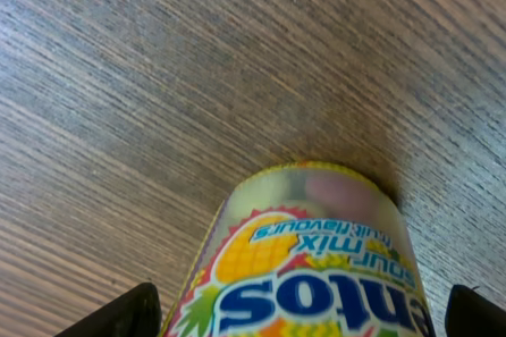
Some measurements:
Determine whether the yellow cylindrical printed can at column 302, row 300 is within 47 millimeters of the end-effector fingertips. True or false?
true
